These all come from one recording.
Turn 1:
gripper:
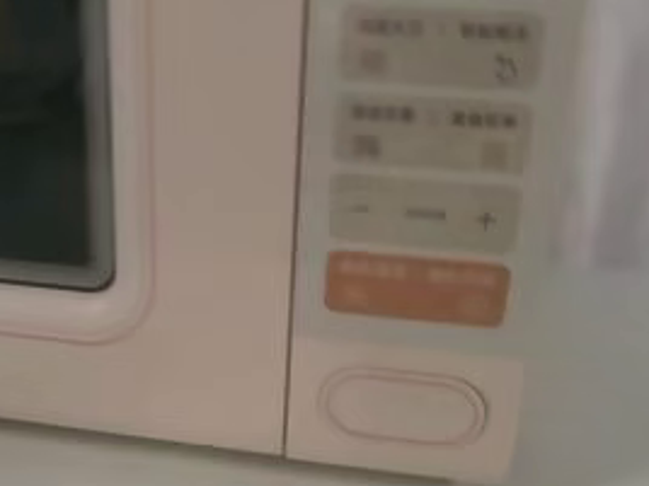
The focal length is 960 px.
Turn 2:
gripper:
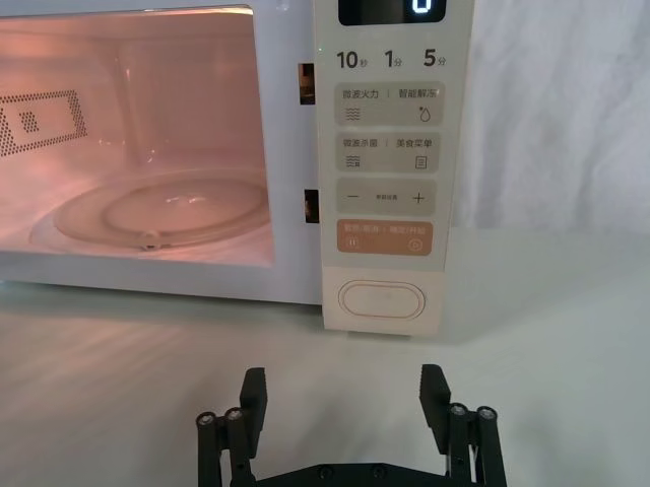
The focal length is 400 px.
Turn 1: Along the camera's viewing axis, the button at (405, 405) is 33.4 centimetres out.
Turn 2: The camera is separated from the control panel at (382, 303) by 27.0 centimetres.
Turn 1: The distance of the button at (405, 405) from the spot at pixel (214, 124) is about 11.7 centimetres.
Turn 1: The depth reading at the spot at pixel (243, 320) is 32.7 centimetres.
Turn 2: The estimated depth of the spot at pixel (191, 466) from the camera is 20.8 centimetres.
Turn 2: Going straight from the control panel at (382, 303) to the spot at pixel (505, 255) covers 20.8 centimetres.
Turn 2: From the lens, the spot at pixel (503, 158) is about 51.6 centimetres away.
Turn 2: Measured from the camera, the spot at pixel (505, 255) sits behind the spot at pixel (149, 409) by 17.3 centimetres.
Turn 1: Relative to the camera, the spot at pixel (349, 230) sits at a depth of 30.9 centimetres.
